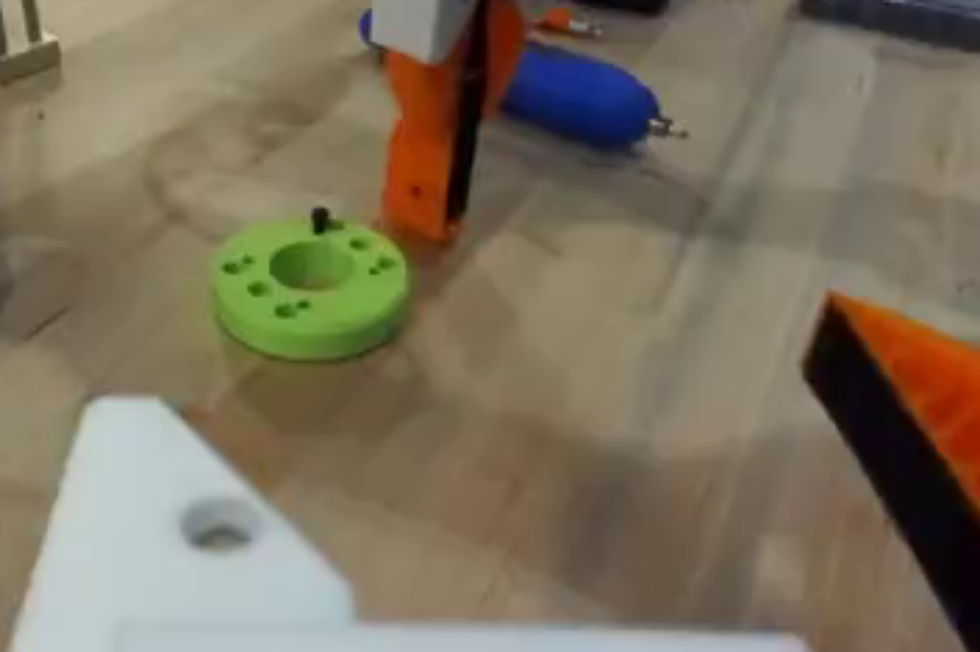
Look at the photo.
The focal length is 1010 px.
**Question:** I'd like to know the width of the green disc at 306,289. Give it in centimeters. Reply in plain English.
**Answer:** The real width of the green disc at 306,289 is roughly 8.4 cm.

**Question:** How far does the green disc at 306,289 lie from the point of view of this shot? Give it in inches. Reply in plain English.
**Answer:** The green disc at 306,289 appears at a camera distance of 18.3 in.

